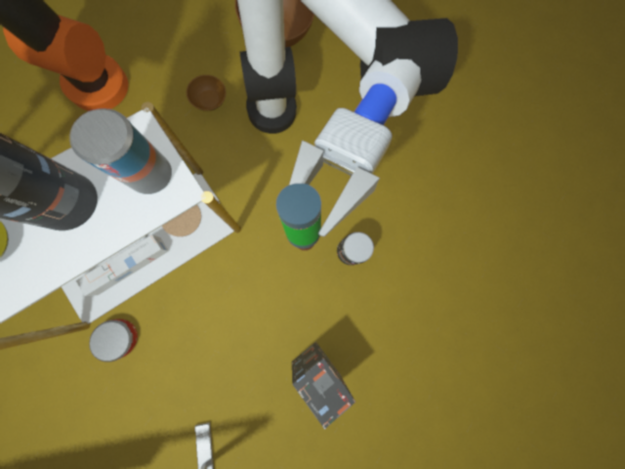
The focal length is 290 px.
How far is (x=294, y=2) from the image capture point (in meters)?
0.796

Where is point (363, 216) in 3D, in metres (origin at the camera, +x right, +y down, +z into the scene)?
(0.130, -0.046, 0.746)

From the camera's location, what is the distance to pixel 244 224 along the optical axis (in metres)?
0.719

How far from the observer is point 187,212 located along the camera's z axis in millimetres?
703

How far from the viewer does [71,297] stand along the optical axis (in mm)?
656

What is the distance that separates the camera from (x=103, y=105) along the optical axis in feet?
2.334

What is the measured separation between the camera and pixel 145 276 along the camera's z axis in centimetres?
67.6

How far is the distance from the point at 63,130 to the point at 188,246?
0.424 m

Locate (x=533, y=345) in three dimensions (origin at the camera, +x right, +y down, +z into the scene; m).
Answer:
(0.547, 0.274, 0.729)

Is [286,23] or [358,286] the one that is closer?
[358,286]

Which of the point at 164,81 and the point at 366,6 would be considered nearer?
the point at 366,6

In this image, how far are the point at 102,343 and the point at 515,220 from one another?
102.5cm

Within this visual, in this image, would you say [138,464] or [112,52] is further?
[112,52]

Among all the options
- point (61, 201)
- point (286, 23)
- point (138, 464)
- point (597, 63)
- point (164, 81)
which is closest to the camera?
point (61, 201)

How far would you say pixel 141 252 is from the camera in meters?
0.639

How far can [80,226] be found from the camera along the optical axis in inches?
16.66

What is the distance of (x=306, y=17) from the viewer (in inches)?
31.04

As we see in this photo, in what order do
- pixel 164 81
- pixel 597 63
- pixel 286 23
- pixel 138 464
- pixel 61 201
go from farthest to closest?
pixel 597 63
pixel 286 23
pixel 164 81
pixel 138 464
pixel 61 201

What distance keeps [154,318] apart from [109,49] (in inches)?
27.34

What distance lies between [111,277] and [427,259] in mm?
725

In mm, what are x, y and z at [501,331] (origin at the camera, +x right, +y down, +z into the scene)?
(467, 240, 728)

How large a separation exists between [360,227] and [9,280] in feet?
2.098

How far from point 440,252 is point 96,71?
2.967 ft
